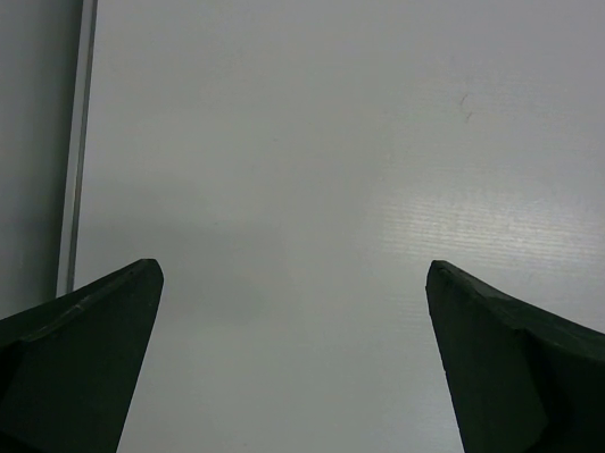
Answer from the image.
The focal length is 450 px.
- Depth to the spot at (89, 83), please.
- Roughly 416mm from the viewpoint.
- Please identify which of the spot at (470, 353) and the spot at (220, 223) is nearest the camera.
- The nearer one is the spot at (470, 353).
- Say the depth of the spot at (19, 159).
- Roughly 427mm.
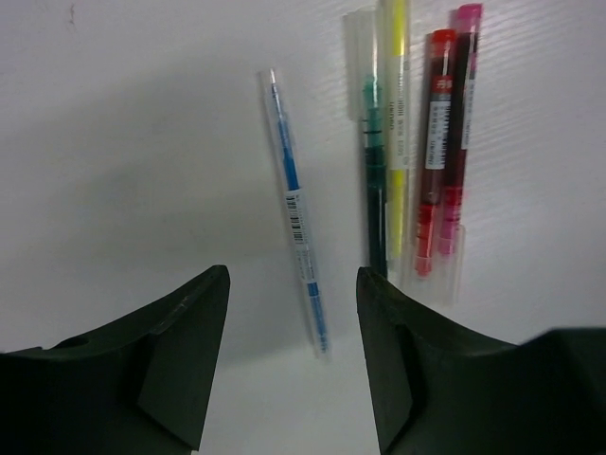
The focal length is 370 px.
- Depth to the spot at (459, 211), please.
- Roughly 178mm from the viewpoint.
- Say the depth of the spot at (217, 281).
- Roughly 133mm.
